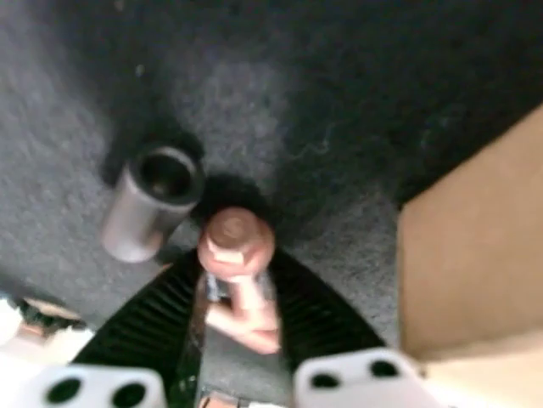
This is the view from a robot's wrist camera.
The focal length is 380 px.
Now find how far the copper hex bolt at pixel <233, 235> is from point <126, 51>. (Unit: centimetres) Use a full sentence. Between point <126, 51> and the copper hex bolt at pixel <233, 235>, the distance is 4.8 centimetres.
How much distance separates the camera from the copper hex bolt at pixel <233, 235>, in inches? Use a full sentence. The copper hex bolt at pixel <233, 235> appears at a camera distance of 3.9 inches.
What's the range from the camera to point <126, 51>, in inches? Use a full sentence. The distance between the lens and point <126, 51> is 2.9 inches.
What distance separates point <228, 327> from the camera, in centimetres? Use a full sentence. Measured from the camera, point <228, 327> is 13.4 centimetres away.
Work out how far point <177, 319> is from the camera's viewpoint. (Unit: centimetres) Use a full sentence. The camera is separated from point <177, 319> by 9.3 centimetres.
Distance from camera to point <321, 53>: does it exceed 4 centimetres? yes
